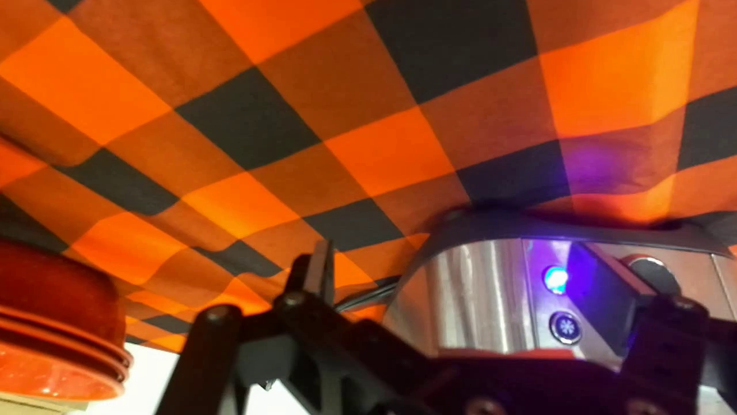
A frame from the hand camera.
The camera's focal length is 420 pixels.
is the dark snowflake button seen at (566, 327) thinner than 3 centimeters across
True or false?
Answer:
True
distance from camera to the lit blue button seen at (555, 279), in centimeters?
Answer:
15.8 centimeters
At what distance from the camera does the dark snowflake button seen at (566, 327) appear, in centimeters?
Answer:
15.1 centimeters
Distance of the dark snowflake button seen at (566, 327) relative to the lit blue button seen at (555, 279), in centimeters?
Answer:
1.8 centimeters
